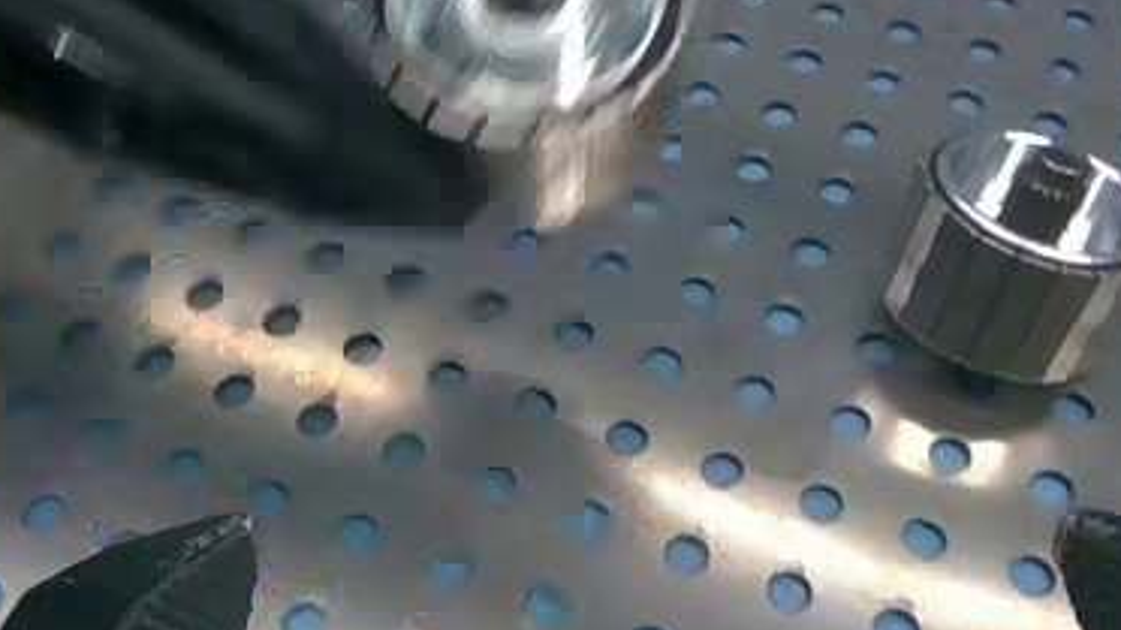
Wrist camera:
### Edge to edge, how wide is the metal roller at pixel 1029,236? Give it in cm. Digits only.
3.2

